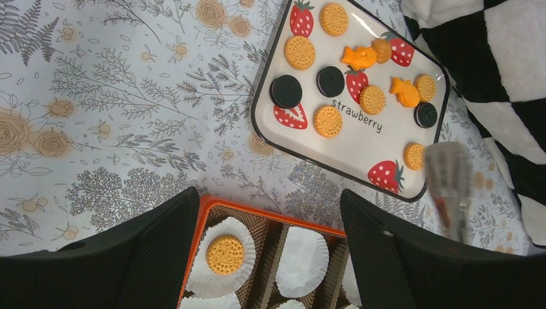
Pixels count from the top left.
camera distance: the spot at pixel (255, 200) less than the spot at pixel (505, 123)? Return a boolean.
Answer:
true
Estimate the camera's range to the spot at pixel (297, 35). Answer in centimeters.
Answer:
40.6 cm
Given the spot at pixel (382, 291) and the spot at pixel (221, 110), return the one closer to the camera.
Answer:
the spot at pixel (382, 291)
